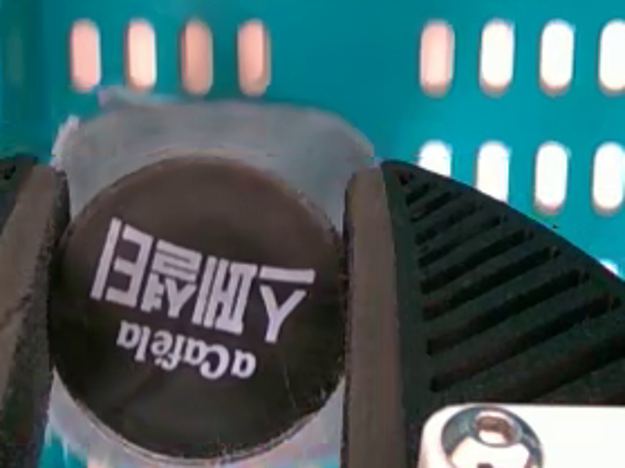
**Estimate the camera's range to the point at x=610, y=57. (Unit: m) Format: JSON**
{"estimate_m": 0.265}

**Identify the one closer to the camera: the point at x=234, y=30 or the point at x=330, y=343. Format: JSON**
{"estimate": "point at x=330, y=343"}

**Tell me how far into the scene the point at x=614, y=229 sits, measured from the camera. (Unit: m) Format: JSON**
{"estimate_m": 0.281}

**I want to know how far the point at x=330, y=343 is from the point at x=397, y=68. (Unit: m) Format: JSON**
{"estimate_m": 0.169}

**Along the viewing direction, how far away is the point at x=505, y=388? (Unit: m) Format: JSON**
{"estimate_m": 0.085}

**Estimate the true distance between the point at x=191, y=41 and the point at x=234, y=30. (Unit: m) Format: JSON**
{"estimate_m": 0.014}

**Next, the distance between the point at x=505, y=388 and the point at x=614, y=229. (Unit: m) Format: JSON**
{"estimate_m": 0.211}

